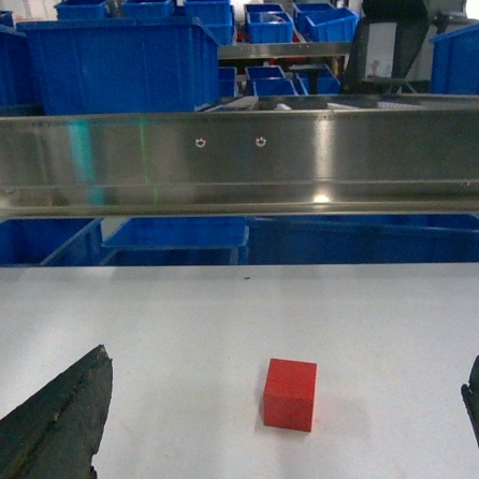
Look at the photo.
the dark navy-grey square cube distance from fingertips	Dark navy-grey square cube not found
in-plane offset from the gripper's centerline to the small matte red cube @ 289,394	Right by 1.6 cm, down by 15.6 cm
